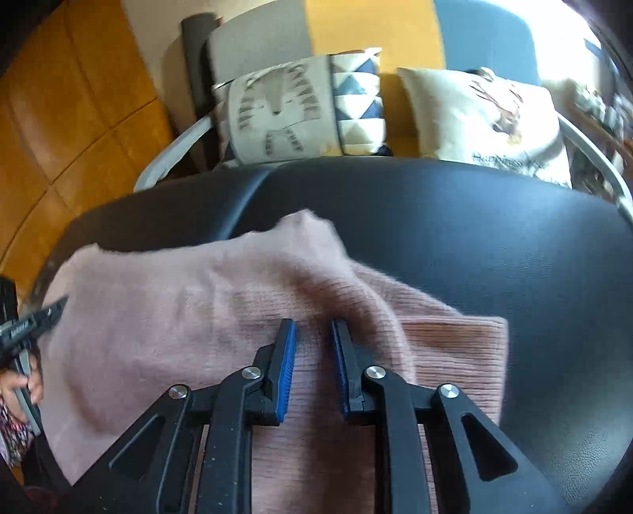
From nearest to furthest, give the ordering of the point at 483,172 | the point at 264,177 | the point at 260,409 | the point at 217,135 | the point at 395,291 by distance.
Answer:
the point at 260,409
the point at 395,291
the point at 483,172
the point at 264,177
the point at 217,135

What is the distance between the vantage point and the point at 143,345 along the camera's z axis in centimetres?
13.7

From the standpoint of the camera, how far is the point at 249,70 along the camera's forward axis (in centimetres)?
58.2

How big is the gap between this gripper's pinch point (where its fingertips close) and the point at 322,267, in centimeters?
4.2

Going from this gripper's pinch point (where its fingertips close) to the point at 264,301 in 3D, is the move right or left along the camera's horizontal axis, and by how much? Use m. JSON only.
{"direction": "left", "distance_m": 0.032}

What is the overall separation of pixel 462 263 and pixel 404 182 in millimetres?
110

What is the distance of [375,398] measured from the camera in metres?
0.071

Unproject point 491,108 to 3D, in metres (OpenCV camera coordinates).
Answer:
(0.433, -0.377, 0.371)

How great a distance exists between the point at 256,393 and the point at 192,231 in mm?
234

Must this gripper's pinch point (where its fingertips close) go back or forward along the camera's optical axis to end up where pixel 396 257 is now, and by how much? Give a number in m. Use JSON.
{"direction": "forward", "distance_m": 0.055}

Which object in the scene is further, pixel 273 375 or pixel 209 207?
pixel 209 207

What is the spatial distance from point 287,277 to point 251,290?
2.6cm

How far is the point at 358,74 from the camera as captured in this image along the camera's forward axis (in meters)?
0.468

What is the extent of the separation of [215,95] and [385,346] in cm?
85.1

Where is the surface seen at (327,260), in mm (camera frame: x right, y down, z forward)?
(10, -2, 165)

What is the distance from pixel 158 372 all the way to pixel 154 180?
571mm

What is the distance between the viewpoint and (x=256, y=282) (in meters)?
0.162

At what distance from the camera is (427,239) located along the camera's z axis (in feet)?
0.614

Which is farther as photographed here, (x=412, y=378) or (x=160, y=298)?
(x=160, y=298)

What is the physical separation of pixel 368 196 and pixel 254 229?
119 mm

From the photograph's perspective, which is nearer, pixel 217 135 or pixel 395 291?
pixel 395 291

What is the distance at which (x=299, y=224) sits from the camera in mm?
198

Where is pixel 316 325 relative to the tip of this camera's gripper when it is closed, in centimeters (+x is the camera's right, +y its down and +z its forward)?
(0.1, -0.2, 0.2)

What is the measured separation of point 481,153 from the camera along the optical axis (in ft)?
1.398

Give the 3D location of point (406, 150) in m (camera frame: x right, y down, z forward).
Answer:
(0.253, -0.306, 0.570)

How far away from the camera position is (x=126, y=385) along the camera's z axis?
0.381ft

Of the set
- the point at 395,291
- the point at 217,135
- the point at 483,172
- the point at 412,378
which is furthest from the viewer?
the point at 217,135
